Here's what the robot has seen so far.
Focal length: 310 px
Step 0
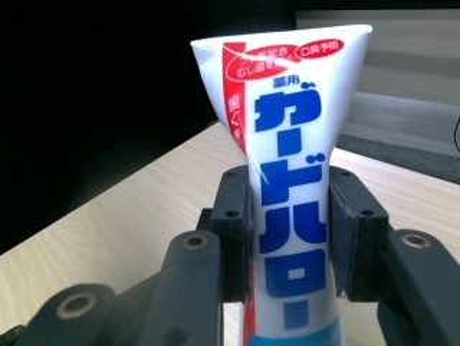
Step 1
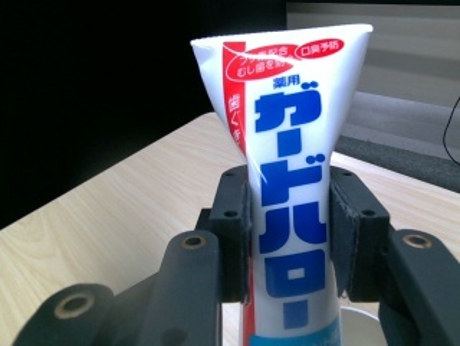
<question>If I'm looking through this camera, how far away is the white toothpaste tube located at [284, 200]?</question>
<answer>8.7 cm</answer>
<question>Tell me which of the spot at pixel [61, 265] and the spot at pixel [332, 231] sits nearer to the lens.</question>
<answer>the spot at pixel [332, 231]</answer>
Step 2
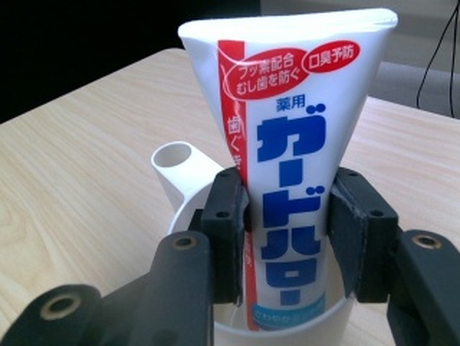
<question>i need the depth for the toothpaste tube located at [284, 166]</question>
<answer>8.5 cm</answer>
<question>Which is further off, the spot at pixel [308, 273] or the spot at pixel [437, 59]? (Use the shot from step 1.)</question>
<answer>the spot at pixel [437, 59]</answer>
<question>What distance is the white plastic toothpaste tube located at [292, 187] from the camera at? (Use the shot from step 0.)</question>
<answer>8.7 cm</answer>
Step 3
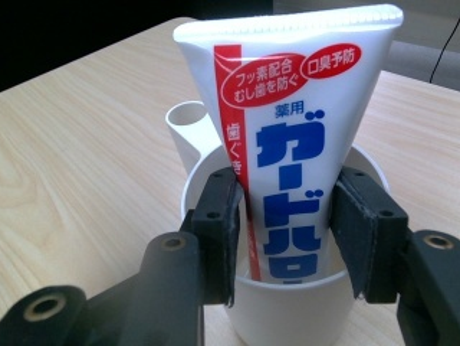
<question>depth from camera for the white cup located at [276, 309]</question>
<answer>9.0 cm</answer>
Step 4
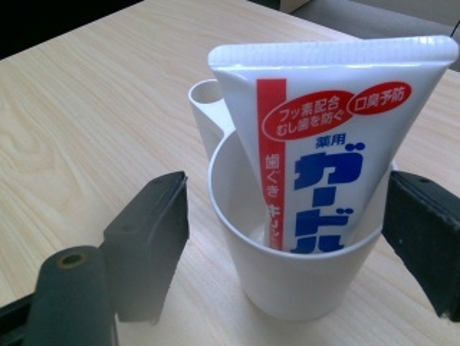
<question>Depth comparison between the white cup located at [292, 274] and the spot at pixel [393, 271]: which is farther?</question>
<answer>the spot at pixel [393, 271]</answer>
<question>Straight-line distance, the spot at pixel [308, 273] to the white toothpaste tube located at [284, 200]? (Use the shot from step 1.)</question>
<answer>2.2 cm</answer>
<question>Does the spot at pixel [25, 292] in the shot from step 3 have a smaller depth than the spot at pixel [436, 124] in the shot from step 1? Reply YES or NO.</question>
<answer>YES</answer>
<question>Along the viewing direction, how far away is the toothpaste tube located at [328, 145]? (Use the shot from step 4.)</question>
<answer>10.0 cm</answer>
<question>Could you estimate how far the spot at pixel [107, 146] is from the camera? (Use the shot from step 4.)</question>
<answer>29.6 cm</answer>
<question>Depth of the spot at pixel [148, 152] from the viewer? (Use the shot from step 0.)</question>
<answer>105.9 cm</answer>
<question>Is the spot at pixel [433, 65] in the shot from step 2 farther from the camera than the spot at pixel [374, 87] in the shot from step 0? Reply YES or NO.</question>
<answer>NO</answer>
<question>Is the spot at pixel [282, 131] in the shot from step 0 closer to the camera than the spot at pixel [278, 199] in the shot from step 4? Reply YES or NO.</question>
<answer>YES</answer>
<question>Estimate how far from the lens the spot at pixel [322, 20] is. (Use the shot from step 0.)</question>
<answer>140.1 cm</answer>
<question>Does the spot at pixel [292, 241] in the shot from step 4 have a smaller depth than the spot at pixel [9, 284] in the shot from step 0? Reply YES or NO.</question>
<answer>YES</answer>
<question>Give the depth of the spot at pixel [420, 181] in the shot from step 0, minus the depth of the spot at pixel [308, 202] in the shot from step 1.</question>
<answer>30.5 cm</answer>
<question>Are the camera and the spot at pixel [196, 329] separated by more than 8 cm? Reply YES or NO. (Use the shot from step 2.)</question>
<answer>NO</answer>
